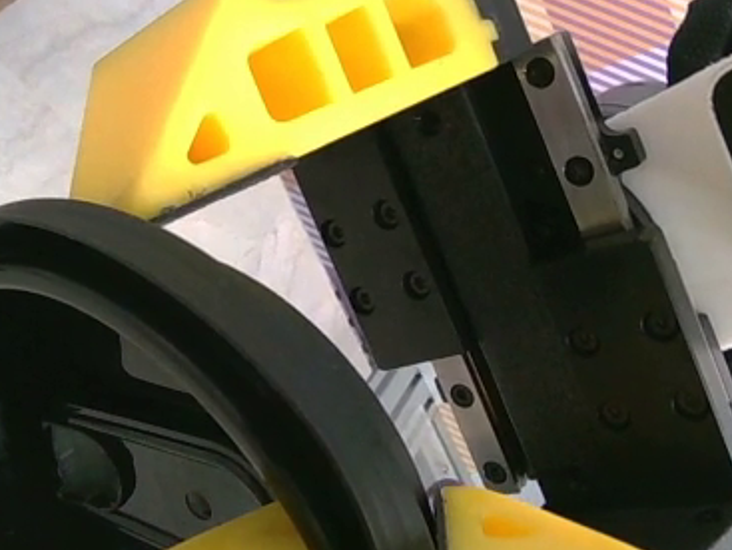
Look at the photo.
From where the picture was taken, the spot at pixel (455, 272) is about 160 mm away.
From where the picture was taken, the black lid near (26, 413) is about 123 mm away.
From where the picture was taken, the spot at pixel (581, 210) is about 144 mm away.
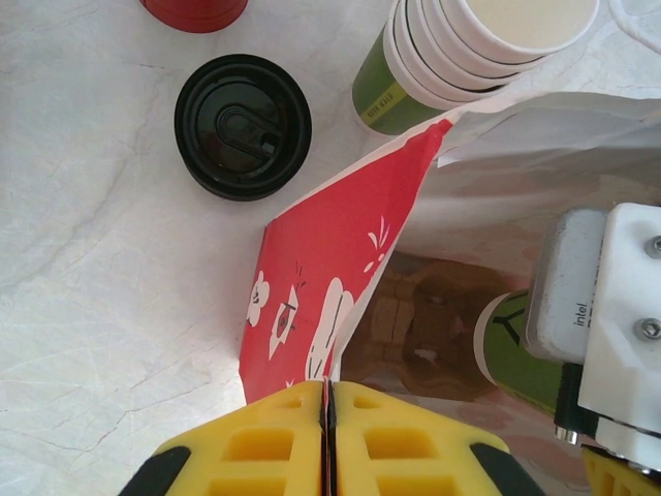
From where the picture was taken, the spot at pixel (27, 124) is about 283 mm away.
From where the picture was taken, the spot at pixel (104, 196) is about 294 mm away.
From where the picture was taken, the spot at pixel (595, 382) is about 93 mm away.
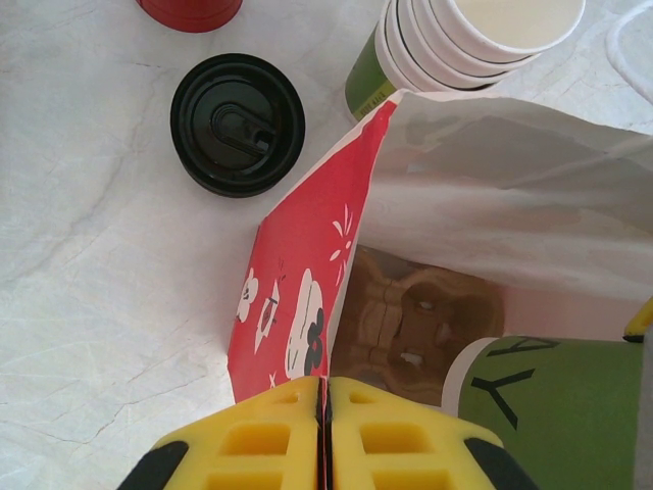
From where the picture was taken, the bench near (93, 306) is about 290 mm away.
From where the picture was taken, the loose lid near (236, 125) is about 280 mm away.
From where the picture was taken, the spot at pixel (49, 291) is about 283 mm away.
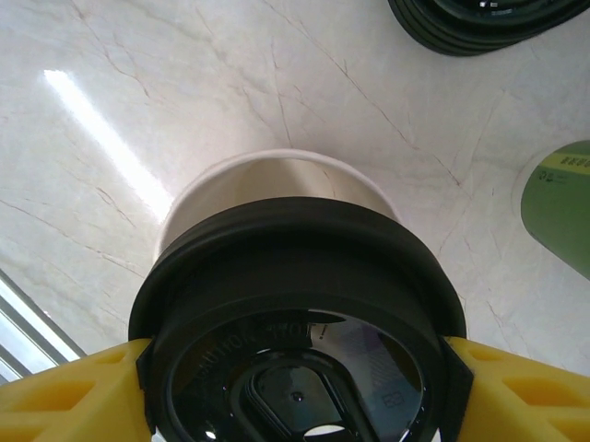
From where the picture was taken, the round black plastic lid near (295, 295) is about 68 mm away.
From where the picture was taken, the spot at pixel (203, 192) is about 202 mm away.
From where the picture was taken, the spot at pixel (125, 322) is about 252 mm away.
